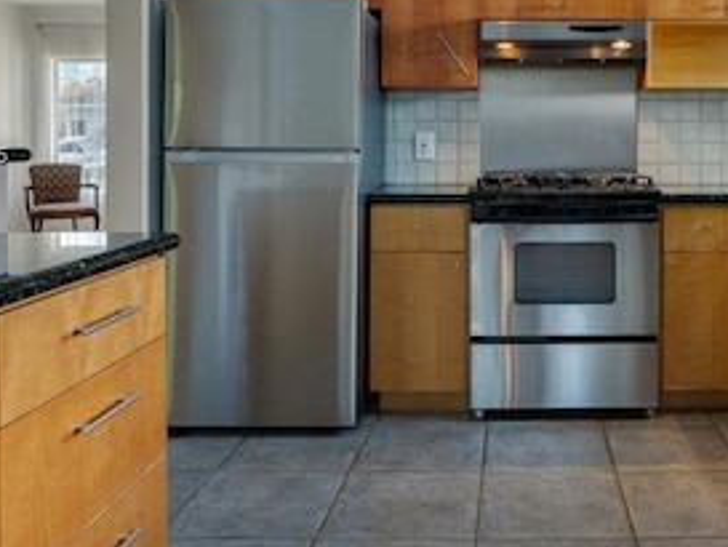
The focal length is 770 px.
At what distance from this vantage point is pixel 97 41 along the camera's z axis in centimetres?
872

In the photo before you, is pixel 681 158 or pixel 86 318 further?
pixel 681 158

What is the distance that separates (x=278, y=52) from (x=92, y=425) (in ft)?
5.70

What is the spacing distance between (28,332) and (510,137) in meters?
2.55

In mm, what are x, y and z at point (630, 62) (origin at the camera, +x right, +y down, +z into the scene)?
(1217, -960, 3278)

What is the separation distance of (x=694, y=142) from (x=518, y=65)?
0.92 meters

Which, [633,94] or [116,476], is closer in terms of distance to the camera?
[116,476]

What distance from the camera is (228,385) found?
3178 millimetres

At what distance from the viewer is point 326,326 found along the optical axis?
308 centimetres

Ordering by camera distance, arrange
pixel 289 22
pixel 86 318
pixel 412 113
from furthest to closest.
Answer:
pixel 412 113 > pixel 289 22 > pixel 86 318

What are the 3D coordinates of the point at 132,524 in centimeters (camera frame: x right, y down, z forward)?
(-45, 49, 180)

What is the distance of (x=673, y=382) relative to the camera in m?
3.03

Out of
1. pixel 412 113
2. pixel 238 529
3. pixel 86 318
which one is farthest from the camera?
pixel 412 113

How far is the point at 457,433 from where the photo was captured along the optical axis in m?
3.06

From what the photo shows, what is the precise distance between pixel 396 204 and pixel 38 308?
1.85 m

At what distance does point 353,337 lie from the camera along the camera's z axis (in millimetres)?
3083

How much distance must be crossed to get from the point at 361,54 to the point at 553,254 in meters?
1.10

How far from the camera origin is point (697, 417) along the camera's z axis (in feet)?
9.89

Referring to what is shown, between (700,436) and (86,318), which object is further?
(700,436)

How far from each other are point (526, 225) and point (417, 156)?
80cm

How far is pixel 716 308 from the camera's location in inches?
116

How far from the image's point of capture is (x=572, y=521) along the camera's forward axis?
2312 mm

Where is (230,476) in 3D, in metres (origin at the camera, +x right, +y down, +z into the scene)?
(-0.41, 0.65, 2.85)
